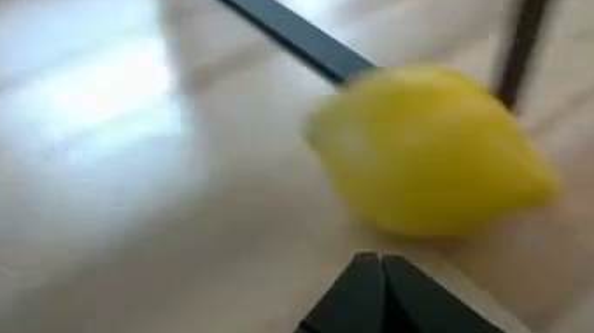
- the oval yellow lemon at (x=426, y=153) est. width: 4.5 cm
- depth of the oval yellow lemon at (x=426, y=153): 12.9 cm
